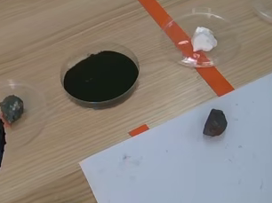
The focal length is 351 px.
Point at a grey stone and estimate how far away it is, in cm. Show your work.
Location: (12, 107)
Edge pixels: (9, 95), (16, 121)
Size in the image = √((16 - 9)² + (121 - 95)²) = 27 px
True size ≈ 2.9 cm
Depth = focal length × true size / size in the image = 351 × 2.9 / 27 = 37.7 cm
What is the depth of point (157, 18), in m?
0.44
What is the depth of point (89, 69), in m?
0.40
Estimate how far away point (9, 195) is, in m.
0.33
